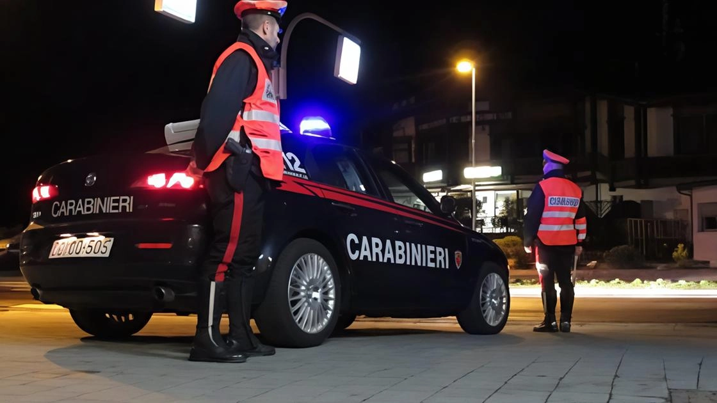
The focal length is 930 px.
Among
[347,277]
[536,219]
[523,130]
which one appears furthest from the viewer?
[523,130]

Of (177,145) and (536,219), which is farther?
(536,219)

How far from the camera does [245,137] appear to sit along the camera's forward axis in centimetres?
560

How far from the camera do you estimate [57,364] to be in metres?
5.45

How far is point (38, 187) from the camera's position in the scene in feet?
22.1

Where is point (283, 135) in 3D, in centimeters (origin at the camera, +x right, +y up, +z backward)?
(-55, 49, -688)

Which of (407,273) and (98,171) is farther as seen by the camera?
(407,273)

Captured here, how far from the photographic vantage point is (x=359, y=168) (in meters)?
7.62

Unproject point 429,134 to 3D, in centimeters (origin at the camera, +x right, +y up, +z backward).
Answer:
(385, 365, -5000)

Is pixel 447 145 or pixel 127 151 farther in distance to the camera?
pixel 447 145

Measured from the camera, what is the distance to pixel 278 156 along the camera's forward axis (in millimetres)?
5719

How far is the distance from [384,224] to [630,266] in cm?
2315

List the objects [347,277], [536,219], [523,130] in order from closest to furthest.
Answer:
[347,277] < [536,219] < [523,130]

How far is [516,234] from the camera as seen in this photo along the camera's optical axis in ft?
138

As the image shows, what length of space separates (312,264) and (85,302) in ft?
5.17

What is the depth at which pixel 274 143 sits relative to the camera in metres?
5.70

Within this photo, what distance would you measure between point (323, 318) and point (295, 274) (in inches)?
18.2

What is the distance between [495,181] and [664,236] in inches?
374

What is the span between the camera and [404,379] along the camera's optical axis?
16.4ft

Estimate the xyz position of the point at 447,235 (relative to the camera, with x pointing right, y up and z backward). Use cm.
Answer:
(80, -30, -830)

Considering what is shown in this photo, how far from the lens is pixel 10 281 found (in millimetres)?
25688

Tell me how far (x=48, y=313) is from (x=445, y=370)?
302 inches

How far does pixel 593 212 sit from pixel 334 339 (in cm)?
3729
